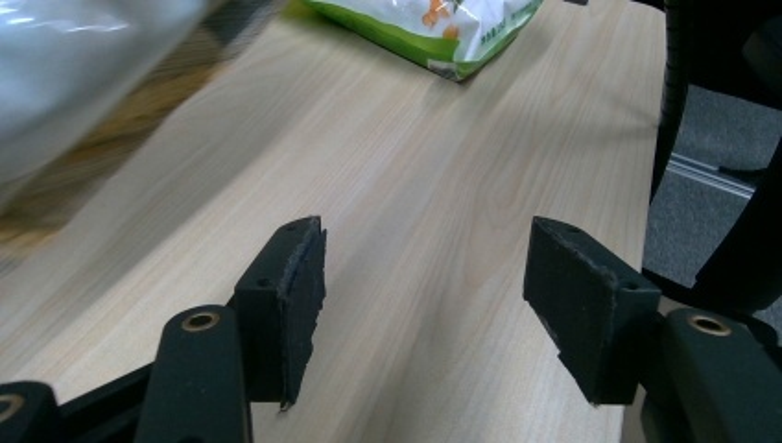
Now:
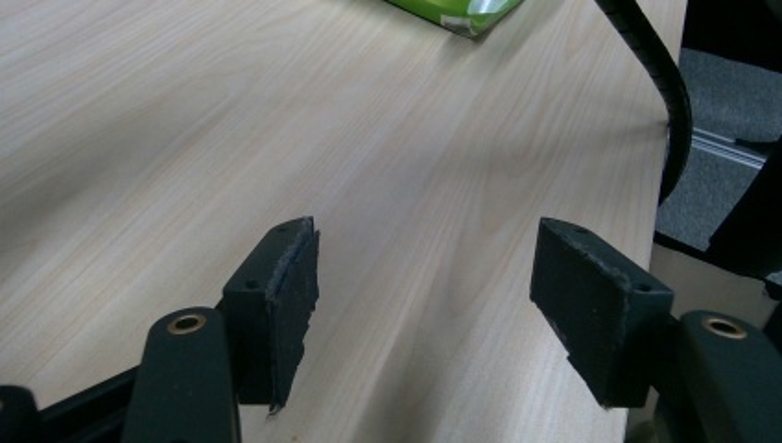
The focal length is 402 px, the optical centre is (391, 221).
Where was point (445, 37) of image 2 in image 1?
[431, 81]
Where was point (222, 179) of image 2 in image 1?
[200, 230]
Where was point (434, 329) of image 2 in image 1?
[414, 395]
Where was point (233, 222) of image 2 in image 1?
[209, 276]
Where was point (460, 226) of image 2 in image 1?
[443, 281]
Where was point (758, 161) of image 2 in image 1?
[742, 189]
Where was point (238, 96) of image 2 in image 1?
[221, 140]
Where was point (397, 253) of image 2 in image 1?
[378, 311]
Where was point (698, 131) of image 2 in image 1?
[683, 159]
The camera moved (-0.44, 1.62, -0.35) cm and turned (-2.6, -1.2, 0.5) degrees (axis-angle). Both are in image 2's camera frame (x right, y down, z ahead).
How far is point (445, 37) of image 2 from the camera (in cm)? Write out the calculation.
Match in image 1: (431, 81)
Lens distortion: small
Corrected for the turn = (431, 81) rotated by (2.6, 1.2, -0.5) degrees = (439, 59)
Disparity in y = 59 - 37 = 22 px
Pixels from centre = 59 - 221 = -162 px
Depth = (focal length * move down - pixels from centre * move ahead) / disparity = (402 * 1.62 - (-162) * (-0.35)) / 22 = (651.24 - 56.7) / 22 = 594.54 / 22 = 27.0 cm
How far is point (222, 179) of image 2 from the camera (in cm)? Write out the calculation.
Match in image 1: (200, 230)
Lens distortion: small
Corrected for the turn = (200, 230) rotated by (2.6, 1.2, -0.5) degrees = (210, 213)
Disparity in y = 213 - 179 = 34 px
Pixels from centre = 213 - 221 = -8 px
Depth = (focal length * move down - pixels from centre * move ahead) / disparity = (402 * 1.62 - (-8) * (-0.35)) / 34 = (651.24 - 2.8) / 34 = 648.44 / 34 = 19.1 cm
